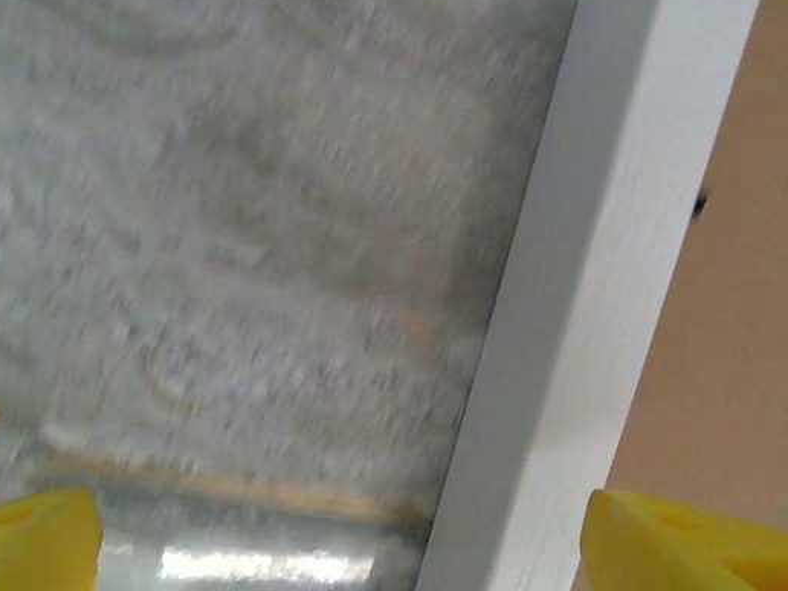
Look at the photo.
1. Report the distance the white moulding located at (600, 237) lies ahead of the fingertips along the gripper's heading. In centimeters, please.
3.1
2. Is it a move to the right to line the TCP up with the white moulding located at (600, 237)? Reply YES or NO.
YES
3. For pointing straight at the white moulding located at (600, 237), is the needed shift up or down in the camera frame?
up
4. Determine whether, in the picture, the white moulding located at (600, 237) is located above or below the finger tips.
above
